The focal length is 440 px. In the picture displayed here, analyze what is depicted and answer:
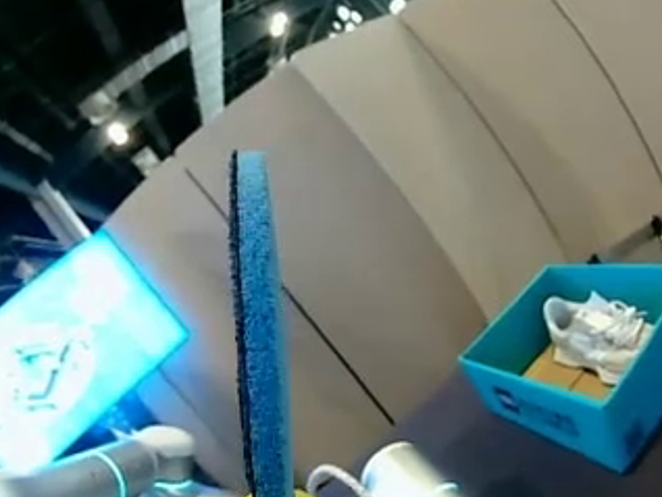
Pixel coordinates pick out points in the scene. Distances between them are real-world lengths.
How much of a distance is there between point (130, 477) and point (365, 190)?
1.589m

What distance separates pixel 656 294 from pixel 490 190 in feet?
5.325

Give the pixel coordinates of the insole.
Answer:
(257, 362)

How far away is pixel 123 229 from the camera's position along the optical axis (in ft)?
6.356

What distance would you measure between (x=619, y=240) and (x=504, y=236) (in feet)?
2.787

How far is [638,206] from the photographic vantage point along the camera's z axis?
2.145 meters

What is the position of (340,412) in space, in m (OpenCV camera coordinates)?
(0.055, 0.793, 2.029)

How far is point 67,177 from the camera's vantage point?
17.912 feet

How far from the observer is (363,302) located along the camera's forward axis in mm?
1977

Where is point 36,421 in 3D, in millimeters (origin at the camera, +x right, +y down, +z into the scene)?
(-1188, 655, 1378)

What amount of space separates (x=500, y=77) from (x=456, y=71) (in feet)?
0.783

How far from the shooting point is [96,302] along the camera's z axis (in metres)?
1.663

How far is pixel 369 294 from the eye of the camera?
1.973 meters

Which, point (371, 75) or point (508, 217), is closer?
point (371, 75)

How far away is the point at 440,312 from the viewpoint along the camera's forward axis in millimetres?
1981

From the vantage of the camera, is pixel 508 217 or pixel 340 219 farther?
pixel 508 217

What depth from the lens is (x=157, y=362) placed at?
1.753 metres

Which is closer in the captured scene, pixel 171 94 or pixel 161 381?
pixel 161 381
